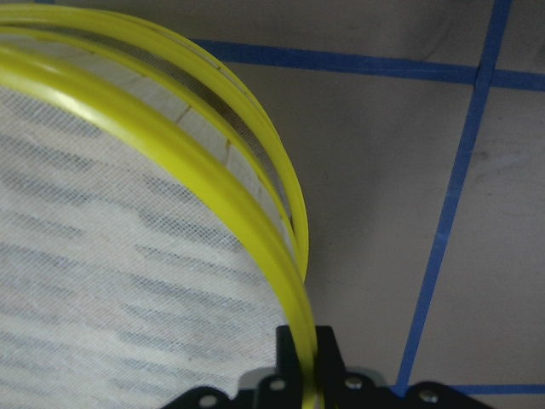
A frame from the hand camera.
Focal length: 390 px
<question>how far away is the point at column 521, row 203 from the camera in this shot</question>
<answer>0.262 metres</answer>
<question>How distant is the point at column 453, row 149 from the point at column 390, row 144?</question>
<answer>0.041 metres</answer>
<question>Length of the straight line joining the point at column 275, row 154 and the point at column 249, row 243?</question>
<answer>0.105 metres</answer>
